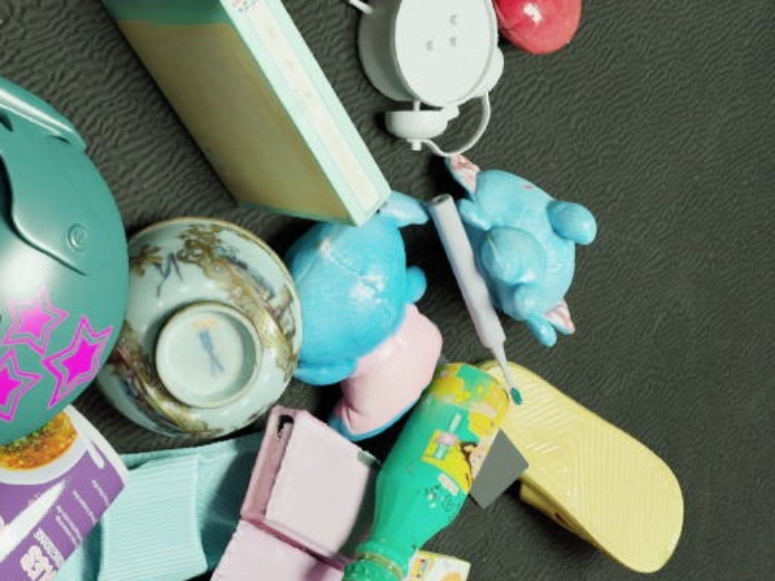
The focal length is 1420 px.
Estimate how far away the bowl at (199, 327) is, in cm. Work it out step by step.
Endpoints: (195, 216), (195, 439)
Physical size: about 15.3 cm
Size in the image = 439 - 216 = 223 px
Depth = focal length * physical size / size in the image = 1420 * 15.3 / 223 = 97.4 cm
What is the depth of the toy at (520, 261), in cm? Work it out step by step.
Endpoints: (488, 169), (552, 346)
Physical size: about 15.0 cm
Size in the image = sqrt((552 - 488)^2 + (346 - 169)^2) = 188 px
Depth = focal length * physical size / size in the image = 1420 * 15.0 / 188 = 113.3 cm
